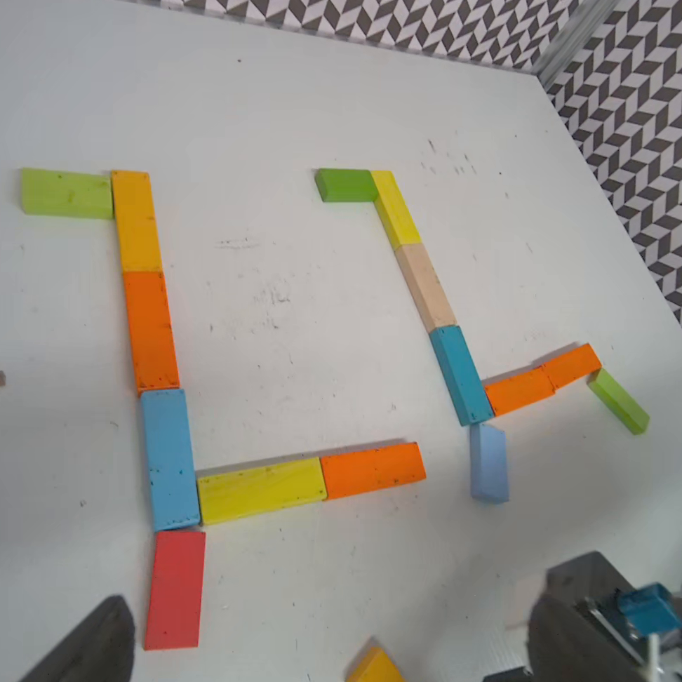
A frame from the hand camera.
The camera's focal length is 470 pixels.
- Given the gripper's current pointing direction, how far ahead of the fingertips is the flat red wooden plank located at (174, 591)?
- The flat red wooden plank located at (174, 591) is 127 mm ahead.
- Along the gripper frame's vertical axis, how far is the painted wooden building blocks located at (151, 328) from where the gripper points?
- The up/down offset of the painted wooden building blocks located at (151, 328) from the tool axis, in the gripper's frame, is 61 mm down.
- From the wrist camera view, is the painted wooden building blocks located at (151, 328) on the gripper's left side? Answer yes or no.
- yes
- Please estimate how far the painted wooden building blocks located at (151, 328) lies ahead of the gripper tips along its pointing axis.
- About 245 mm.
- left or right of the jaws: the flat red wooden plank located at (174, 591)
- Left, no doubt.
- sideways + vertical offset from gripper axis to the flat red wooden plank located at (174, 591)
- The alignment correction needed for the flat red wooden plank located at (174, 591) in gripper coordinates is 80 mm left and 168 mm down.
